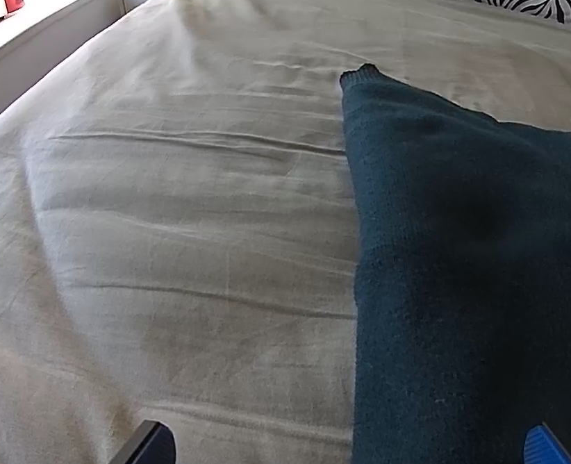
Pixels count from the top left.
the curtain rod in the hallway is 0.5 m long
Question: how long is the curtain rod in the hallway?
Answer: the curtain rod in the hallway is 0.5 m long.

Question: Say which is nearer to the lens: the surface at [189, 422] or the surface at [95, 115]. Answer in a sentence.
Answer: From the camera's viewpoint, the closer of the surface at [189, 422] and the surface at [95, 115] is the surface at [189, 422].

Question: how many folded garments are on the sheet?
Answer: there is one garment on the sheet.

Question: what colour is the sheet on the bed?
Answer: the sheet is beige.

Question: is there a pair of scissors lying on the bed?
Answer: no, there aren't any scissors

Question: Find which of the dark teal knitted garment near [527, 291] and the beige bed near [138, 249] lies farther from the camera. Answer in a sentence.
Answer: Of the dark teal knitted garment near [527, 291] and the beige bed near [138, 249], the one with the larger depth is the beige bed.

